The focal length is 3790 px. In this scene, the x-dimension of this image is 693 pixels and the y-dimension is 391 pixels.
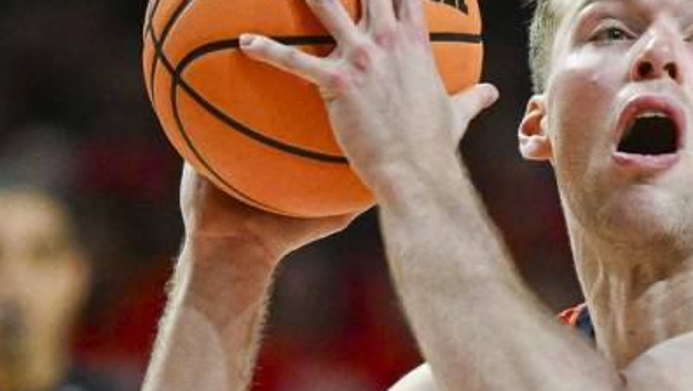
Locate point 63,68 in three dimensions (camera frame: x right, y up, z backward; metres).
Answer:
(-1.55, 0.69, -20.74)

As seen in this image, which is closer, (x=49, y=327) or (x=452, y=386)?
(x=452, y=386)

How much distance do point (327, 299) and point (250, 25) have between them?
11329mm

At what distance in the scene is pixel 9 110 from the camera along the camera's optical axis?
66.9 ft

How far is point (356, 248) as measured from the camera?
58.6 feet

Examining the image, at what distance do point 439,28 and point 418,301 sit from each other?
80cm

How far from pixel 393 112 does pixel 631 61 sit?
753 millimetres

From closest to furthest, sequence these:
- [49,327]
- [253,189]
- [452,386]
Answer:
[452,386] → [253,189] → [49,327]

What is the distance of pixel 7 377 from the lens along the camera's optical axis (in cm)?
1098

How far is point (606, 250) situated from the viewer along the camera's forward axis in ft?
21.1

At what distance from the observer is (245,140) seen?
19.6 ft

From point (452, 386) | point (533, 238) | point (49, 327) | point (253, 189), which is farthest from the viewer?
point (533, 238)

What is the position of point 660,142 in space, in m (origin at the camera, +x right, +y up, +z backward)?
(0.53, 0.09, -6.40)

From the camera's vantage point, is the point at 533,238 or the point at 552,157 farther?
the point at 533,238

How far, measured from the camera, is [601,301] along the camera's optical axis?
6632 mm

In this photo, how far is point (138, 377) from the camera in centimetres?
1508

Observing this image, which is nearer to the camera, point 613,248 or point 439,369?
point 439,369

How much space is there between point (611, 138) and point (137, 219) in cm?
1250

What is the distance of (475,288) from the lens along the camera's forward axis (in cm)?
521

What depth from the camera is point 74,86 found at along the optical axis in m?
20.6

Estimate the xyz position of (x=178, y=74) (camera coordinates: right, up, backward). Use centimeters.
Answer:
(-27, 19, -603)

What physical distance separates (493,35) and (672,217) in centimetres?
1464

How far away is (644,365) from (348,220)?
147 cm
